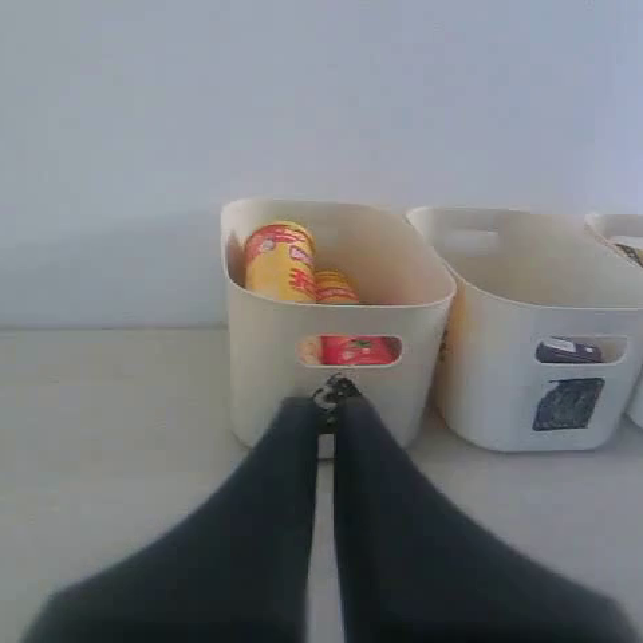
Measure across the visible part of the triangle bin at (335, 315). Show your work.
Physical size ≈ 16.4 cm
Edge pixels: (228, 323), (446, 321)
Size in the image = sqrt((446 - 228)^2 + (323 - 321)^2) = 218 px
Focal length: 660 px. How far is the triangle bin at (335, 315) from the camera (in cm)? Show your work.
Depth = focal length * physical size / size in the image = 660 * 16.4 / 218 = 49.7 cm
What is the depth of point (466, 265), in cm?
74.4
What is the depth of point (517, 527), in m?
0.486
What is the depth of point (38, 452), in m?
0.522
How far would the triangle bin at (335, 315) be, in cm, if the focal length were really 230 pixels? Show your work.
Depth = focal length * physical size / size in the image = 230 * 16.4 / 218 = 17.3 cm
